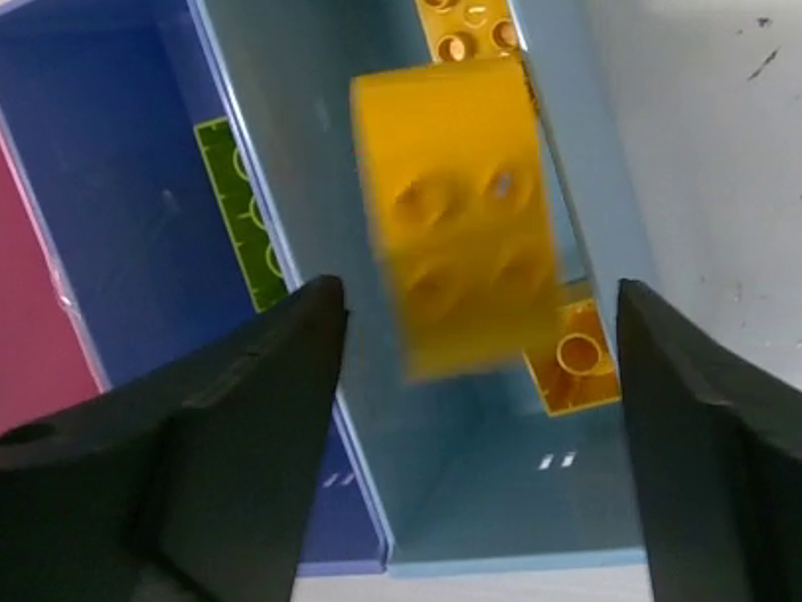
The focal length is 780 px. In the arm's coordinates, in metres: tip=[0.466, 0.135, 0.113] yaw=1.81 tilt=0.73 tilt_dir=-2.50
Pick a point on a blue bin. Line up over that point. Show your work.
Blue bin: at (482, 480)
Going straight down, the gripper lands at: (591, 201)
Error right in the image ≈ -0.020 m
Error up in the image ≈ -0.075 m
Image right, in the arm's axes = (cos(yaw), sin(yaw)) = (cos(1.81), sin(1.81)) = (-0.237, 0.972)
Image up, in the arm's axes = (-sin(yaw), cos(yaw)) = (-0.972, -0.237)
Move = error right × image right + error up × image up = -0.020 × (-0.237, 0.972) + (-0.075) × (-0.972, -0.237) = (0.078, -0.002) m
Target = tip + move = (0.466, 0.135) + (0.078, -0.002) = (0.544, 0.133) m
Distance to move = √(0.078² + (-0.002)²) = 0.078 m
Lined up before moving (within 0.02 m)? 0.078 ≥ 0.02, so no
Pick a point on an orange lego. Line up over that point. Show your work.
Orange lego: at (575, 372)
Going straight down, the gripper lands at: (591, 201)
Error right in the image ≈ 0.002 m
Error up in the image ≈ -0.045 m
Image right, in the arm's axes = (cos(yaw), sin(yaw)) = (cos(1.81), sin(1.81)) = (-0.237, 0.972)
Image up, in the arm's axes = (-sin(yaw), cos(yaw)) = (-0.972, -0.237)
Move = error right × image right + error up × image up = 0.002 × (-0.237, 0.972) + (-0.045) × (-0.972, -0.237) = (0.043, 0.013) m
Target = tip + move = (0.466, 0.135) + (0.043, 0.013) = (0.509, 0.148) m
Distance to move = √(0.043² + 0.013²) = 0.045 m
Lined up before moving (within 0.02 m)? 0.045 ≥ 0.02, so no
